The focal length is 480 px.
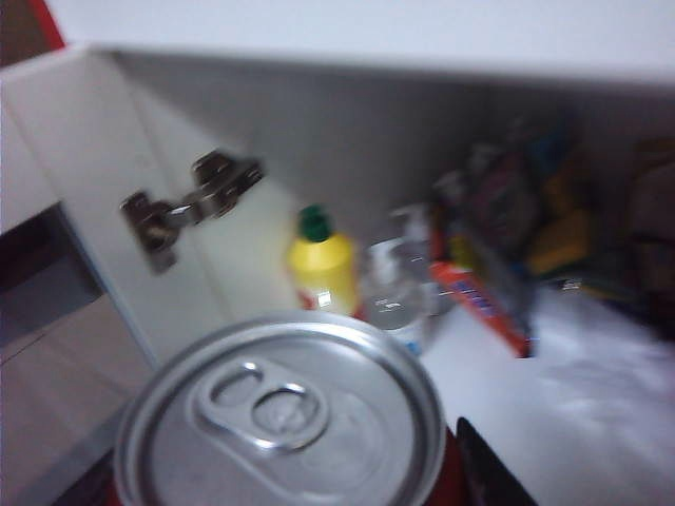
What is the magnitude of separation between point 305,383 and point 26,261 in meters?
2.039

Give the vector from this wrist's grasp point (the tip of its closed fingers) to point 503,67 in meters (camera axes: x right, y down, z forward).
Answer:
(0.054, -0.089, 0.040)

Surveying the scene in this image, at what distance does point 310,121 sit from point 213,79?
105 millimetres

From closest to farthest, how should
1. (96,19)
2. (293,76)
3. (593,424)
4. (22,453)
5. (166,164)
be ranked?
1. (96,19)
2. (166,164)
3. (293,76)
4. (593,424)
5. (22,453)

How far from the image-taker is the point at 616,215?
0.609 m

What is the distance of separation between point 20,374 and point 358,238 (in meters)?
1.253

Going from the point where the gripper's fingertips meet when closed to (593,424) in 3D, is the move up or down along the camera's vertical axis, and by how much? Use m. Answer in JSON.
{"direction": "down", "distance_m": 0.129}

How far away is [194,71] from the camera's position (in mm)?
317

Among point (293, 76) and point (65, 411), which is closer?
point (293, 76)

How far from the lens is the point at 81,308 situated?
4.977 ft

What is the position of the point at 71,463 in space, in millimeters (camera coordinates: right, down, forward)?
(-607, 473, 1072)

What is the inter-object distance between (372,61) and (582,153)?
0.521m

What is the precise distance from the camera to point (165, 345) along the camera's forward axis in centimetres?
36.7

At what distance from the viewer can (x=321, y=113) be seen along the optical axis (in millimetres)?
421

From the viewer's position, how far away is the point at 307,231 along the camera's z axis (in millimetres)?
414

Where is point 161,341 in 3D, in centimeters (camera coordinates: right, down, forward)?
(-13.7, 6.8, 36.3)

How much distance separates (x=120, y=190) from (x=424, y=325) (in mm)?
375

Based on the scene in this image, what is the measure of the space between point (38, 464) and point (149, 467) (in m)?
1.270

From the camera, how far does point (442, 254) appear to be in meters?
0.496

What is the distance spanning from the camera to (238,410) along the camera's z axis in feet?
0.293

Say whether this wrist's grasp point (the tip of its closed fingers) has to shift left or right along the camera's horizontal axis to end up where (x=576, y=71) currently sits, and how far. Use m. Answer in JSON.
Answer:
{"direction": "right", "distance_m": 0.069}

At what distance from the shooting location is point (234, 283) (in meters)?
0.401

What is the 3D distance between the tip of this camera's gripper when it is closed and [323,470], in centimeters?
1.5

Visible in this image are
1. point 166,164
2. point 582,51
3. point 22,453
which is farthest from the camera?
point 22,453

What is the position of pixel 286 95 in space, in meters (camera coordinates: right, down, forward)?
(-0.046, -0.125, 0.385)

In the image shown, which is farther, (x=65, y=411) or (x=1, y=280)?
(x=1, y=280)
